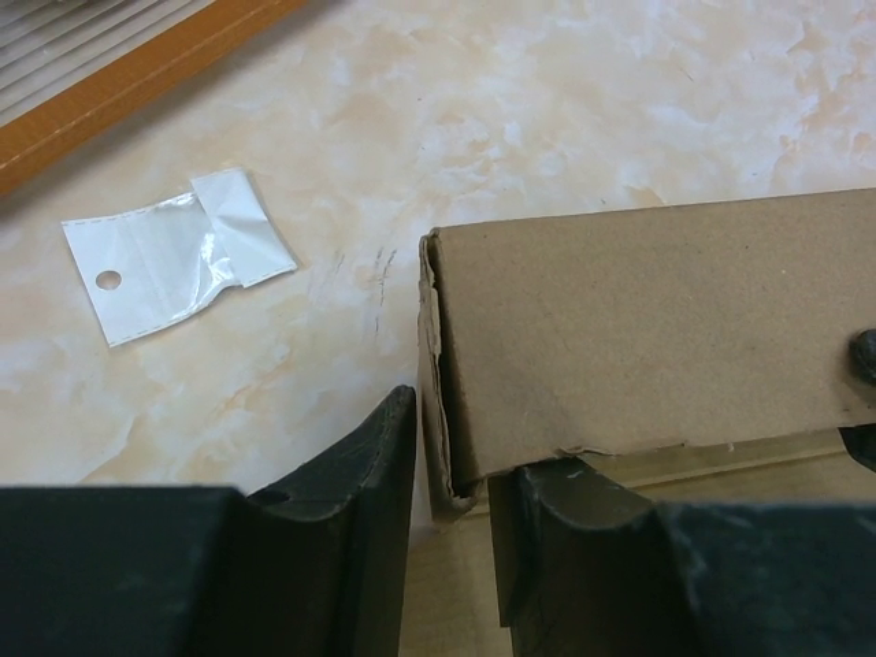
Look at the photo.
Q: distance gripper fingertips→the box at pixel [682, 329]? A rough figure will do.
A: 3 inches
